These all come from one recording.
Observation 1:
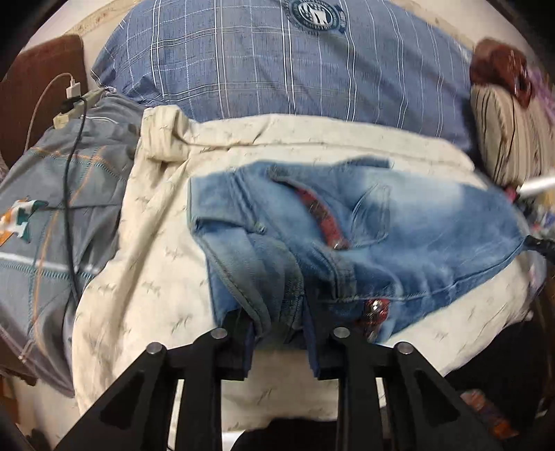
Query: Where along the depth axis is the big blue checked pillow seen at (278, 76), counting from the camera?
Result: roughly 359mm
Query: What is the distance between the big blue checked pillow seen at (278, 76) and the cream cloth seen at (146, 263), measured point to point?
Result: roughly 432mm
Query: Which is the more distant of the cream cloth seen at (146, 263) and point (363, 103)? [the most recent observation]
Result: point (363, 103)
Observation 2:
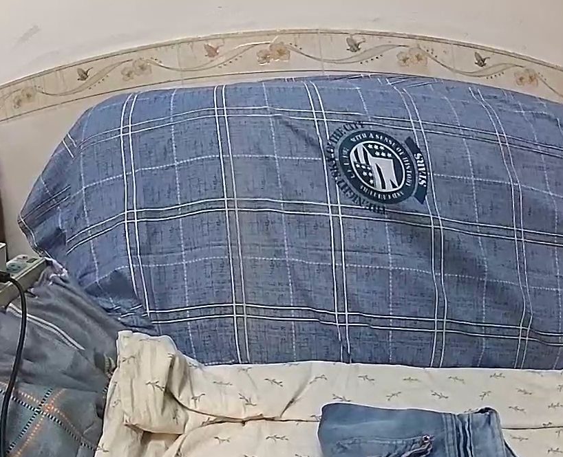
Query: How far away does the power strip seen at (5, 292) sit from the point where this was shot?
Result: roughly 516mm
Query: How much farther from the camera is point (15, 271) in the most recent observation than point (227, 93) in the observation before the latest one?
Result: 213mm
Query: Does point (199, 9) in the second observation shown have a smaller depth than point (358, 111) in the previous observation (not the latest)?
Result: no
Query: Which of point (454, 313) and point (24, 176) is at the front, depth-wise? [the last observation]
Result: point (454, 313)
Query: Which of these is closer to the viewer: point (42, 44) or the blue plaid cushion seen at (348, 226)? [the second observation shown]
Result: the blue plaid cushion seen at (348, 226)
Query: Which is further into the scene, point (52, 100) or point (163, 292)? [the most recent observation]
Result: point (52, 100)
